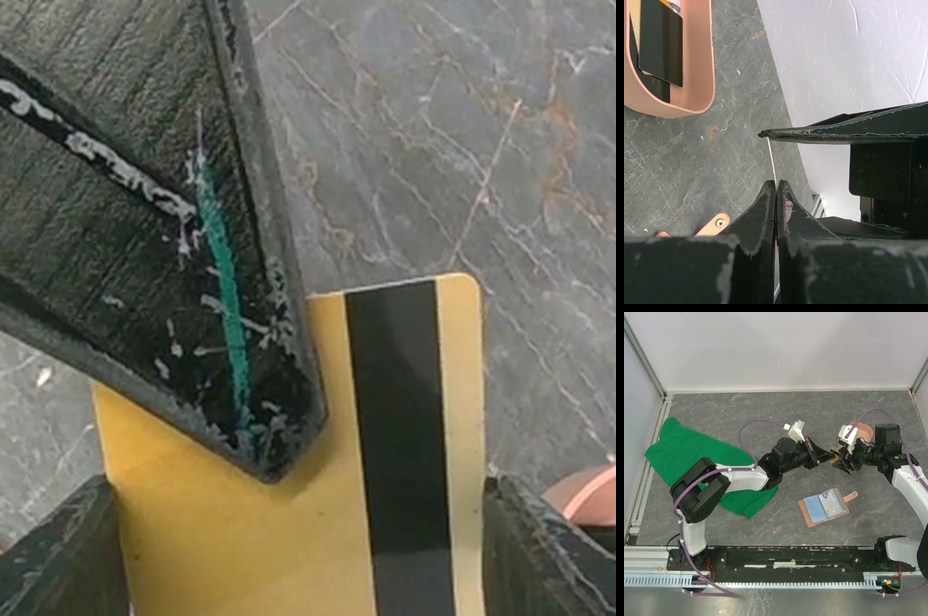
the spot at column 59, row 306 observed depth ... 12 cm
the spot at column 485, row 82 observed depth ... 33 cm
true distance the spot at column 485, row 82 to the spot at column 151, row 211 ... 23 cm
